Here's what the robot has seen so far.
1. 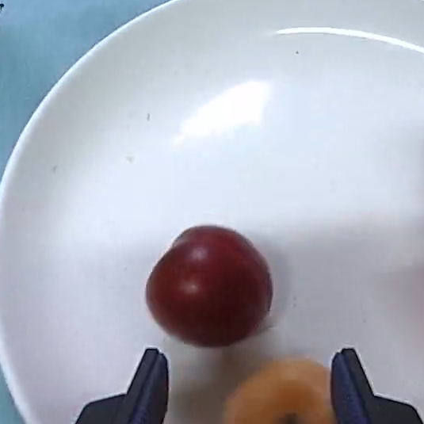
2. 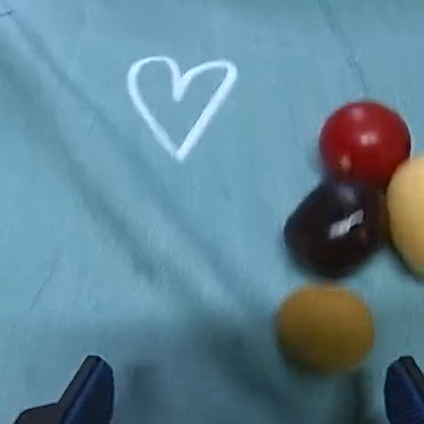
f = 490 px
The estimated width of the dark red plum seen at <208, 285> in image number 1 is 1.5 inches.
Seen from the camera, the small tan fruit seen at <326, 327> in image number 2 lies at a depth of 5.0 inches.
